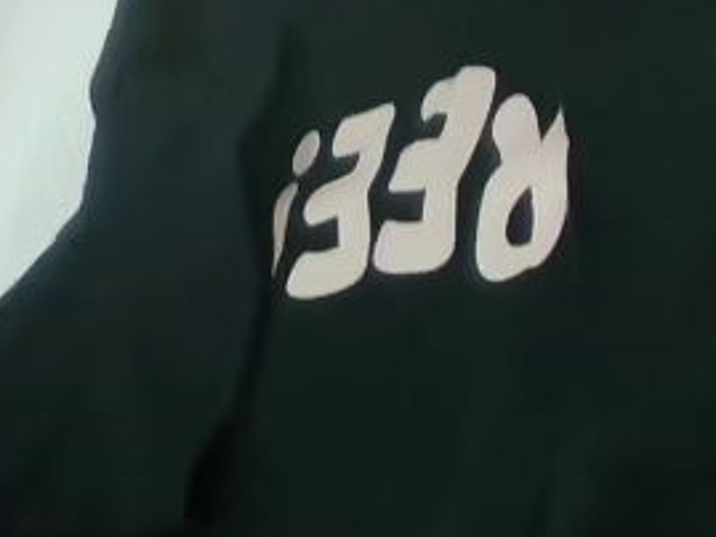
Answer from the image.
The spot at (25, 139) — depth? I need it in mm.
Approx. 710 mm

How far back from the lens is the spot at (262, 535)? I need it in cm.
Approx. 41.3 cm

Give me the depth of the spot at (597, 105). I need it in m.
Approx. 0.370 m

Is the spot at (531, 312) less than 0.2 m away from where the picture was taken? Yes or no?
No

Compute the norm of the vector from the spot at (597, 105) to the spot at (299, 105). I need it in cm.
Approx. 13.4 cm

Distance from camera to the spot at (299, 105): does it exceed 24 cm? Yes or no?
Yes

